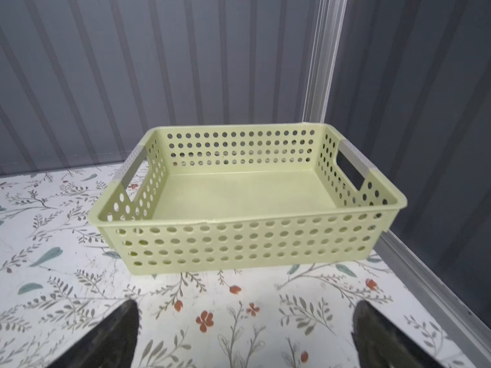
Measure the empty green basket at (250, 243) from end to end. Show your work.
Actual span ≈ 29.5 cm
Opposite edges: (93, 204), (394, 186)
Span in the image = √((394 − 93)² + (204 − 186)²) = 302 px
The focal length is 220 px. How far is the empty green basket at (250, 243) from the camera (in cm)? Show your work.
Depth = focal length × actual span / span in the image = 220 × 29.5 / 302 = 21.5 cm
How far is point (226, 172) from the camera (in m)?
0.39
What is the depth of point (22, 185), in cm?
37.1
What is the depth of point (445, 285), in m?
0.28
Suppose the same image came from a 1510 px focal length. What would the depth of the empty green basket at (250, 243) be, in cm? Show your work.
Depth = focal length × actual span / span in the image = 1510 × 29.5 / 302 = 147.5 cm
